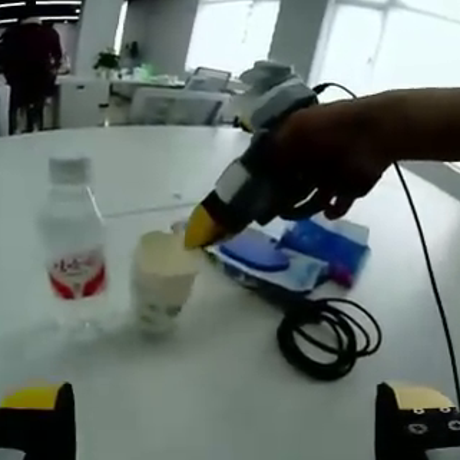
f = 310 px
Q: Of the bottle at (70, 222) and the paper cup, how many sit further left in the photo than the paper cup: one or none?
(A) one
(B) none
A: A
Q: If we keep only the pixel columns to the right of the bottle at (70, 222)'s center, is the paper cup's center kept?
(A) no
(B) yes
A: B
